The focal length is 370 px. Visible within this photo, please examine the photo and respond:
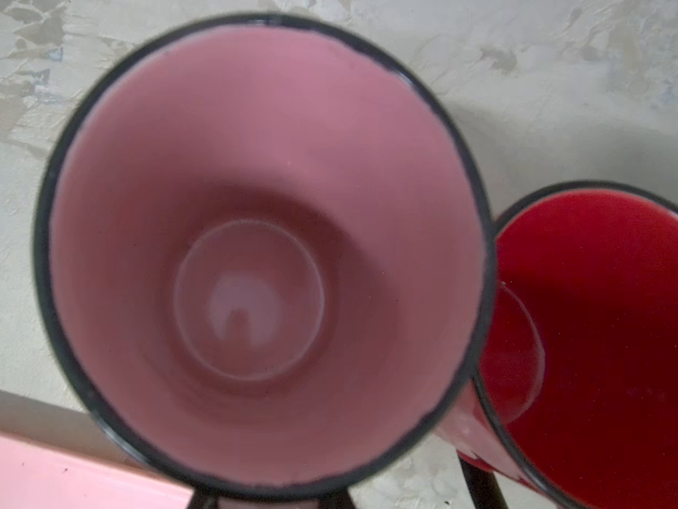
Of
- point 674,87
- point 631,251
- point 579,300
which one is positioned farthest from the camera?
point 674,87

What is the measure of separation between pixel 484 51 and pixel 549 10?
5.4 cm

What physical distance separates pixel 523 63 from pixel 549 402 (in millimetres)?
180

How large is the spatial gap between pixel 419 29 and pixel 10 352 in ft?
0.92

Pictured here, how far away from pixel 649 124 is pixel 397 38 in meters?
0.15

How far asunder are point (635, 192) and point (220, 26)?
0.416 feet

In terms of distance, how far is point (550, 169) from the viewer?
23.4 centimetres

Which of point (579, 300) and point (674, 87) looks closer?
point (579, 300)

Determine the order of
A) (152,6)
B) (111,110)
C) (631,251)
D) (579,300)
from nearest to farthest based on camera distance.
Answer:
1. (111,110)
2. (631,251)
3. (579,300)
4. (152,6)

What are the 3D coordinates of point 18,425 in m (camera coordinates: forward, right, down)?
(0.143, -0.147, 0.074)

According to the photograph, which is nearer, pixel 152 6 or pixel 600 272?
pixel 600 272

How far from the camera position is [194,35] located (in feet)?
0.23

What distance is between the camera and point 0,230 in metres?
0.16

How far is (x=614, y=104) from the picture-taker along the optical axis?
0.830 feet

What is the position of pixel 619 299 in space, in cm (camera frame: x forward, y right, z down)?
(16.0, 10.1, 1.6)

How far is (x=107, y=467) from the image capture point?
14.5 cm

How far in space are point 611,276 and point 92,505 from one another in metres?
0.23

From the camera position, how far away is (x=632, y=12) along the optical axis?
0.27 meters

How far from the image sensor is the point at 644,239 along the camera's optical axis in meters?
0.14

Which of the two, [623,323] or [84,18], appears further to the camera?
[84,18]

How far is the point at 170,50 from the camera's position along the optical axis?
0.221 ft

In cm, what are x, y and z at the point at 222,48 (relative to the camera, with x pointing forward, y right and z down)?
(7.3, -2.4, -4.0)

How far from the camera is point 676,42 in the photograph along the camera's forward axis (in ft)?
0.90
